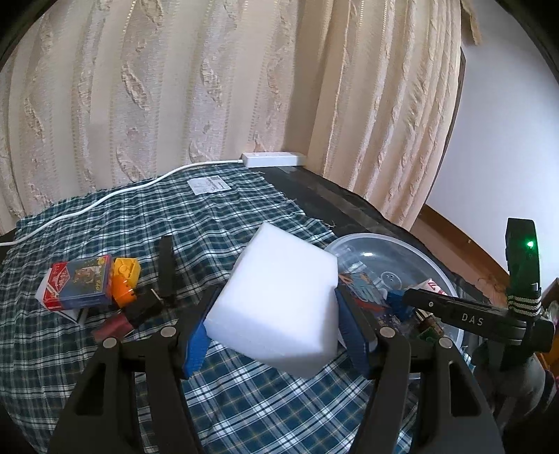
**Looking at this photo, would you say the white foam block at (280, 297) is nearer to the camera than the checked cloth at (217, 224)? (yes/no)**
yes

**how about the spot at (375, 224), is it farther than 0.6m from the camera
(yes/no)**
no

**What's the depth of the spot at (122, 215) in this frame in meters?**
0.309m

